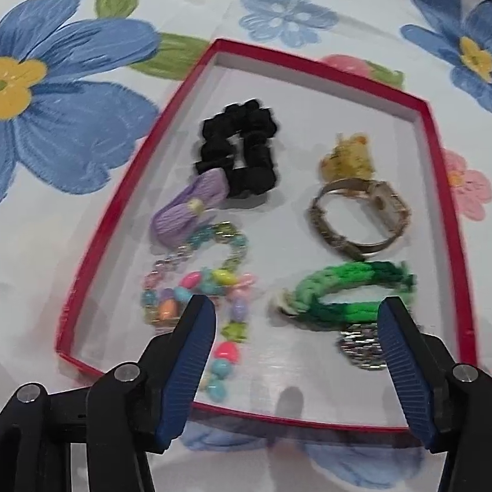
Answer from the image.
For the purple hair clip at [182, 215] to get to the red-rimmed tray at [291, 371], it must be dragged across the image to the right.
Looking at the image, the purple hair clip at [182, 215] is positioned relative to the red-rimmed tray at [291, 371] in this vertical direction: up.
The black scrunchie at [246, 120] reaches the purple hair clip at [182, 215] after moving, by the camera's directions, 25 millimetres left, 66 millimetres down and 62 millimetres back.
